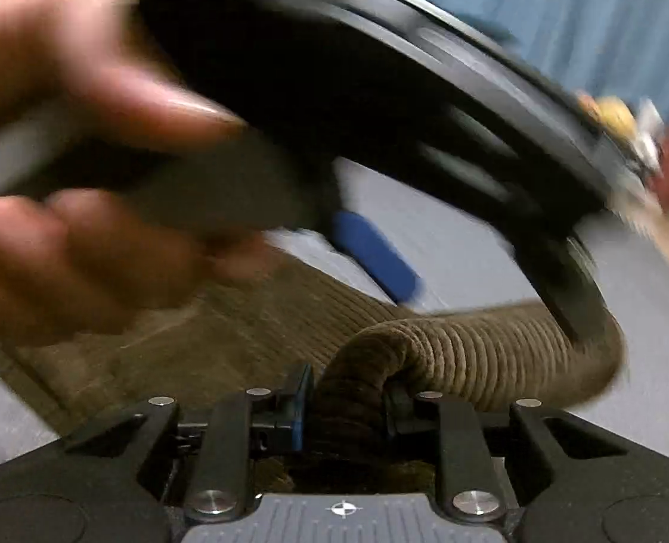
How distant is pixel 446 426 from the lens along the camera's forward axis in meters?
0.08

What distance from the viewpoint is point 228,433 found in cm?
7.9

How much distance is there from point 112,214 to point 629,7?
2.44m

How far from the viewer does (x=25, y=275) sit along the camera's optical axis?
0.313ft

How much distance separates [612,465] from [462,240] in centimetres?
75.4

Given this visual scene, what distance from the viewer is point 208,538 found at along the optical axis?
0.165 ft

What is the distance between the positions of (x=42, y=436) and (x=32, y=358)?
7.0 cm

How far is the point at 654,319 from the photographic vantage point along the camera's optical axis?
2.389 ft

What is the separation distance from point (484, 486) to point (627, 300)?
911 mm

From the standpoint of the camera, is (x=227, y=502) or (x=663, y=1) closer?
(x=227, y=502)

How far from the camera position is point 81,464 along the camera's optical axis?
0.06m

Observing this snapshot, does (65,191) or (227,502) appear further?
(65,191)

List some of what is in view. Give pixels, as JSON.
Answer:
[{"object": "pants", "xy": [469, 351]}]

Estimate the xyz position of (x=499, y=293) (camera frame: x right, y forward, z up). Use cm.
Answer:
(24.7, 64.1, -3.4)

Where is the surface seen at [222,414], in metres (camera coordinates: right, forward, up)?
(-0.023, 0.088, -0.029)

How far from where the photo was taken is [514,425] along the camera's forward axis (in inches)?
3.33

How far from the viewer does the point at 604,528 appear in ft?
0.15

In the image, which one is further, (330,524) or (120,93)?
(120,93)
